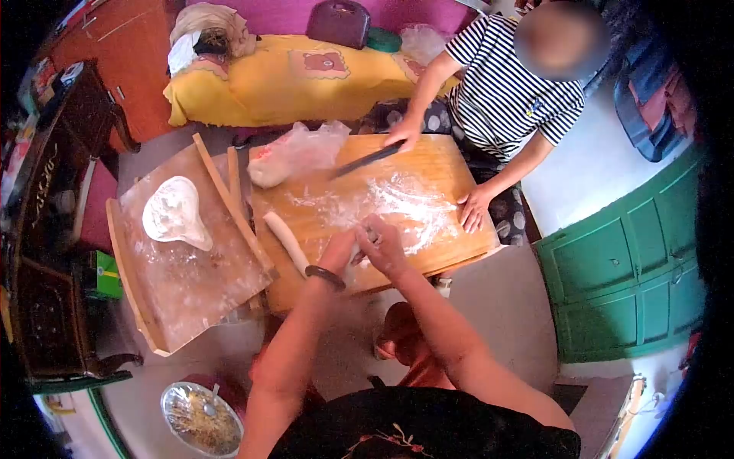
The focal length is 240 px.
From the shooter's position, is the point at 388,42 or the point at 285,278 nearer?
the point at 285,278

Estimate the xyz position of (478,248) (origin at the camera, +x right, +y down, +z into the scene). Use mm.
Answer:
(377, 59, 643)

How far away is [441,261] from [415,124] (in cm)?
37.7

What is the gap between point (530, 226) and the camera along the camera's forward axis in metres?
1.23

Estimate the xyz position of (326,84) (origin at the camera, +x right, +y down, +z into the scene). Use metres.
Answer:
(-0.110, -0.582, 0.824)

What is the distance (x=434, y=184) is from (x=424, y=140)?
0.523 ft

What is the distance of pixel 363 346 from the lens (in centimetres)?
88.8

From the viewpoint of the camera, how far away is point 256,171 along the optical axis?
0.53 meters

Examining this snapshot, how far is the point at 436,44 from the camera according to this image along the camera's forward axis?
98.1cm

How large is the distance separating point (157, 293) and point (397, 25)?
1.51 m

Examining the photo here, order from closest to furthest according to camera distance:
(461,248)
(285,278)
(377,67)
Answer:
(285,278) < (461,248) < (377,67)

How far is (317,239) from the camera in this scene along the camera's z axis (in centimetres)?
54.5

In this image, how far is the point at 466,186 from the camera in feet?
2.32

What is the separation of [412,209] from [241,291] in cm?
46.3

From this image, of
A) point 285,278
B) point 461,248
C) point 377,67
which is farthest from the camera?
point 377,67

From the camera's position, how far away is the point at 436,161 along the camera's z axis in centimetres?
70.8

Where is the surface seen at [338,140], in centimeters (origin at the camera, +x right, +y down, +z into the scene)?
(-3.6, -21.3, 54.2)

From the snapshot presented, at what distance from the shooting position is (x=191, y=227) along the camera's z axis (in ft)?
1.18

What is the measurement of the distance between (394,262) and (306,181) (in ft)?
1.02

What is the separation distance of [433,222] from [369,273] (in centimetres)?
23.4

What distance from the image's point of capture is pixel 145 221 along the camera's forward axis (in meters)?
0.31

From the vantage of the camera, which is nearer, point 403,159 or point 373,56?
point 403,159

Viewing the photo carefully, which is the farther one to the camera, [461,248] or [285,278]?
[461,248]
